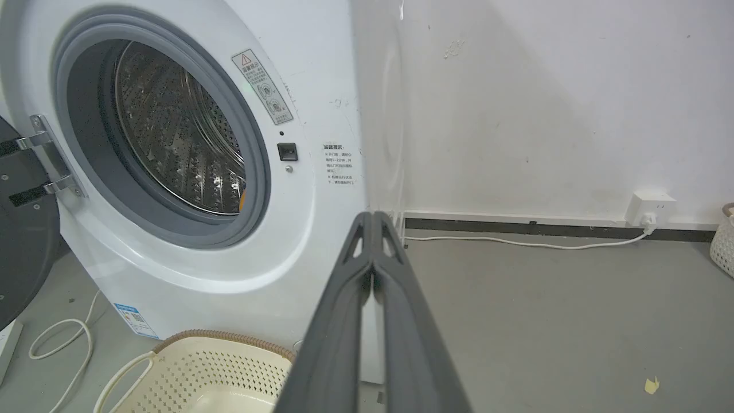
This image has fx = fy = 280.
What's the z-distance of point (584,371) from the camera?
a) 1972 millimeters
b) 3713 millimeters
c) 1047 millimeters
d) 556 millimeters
d)

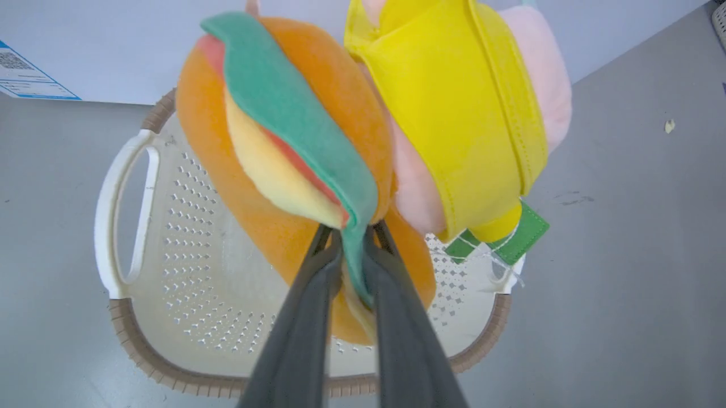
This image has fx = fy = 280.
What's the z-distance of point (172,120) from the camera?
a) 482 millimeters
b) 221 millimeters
b)

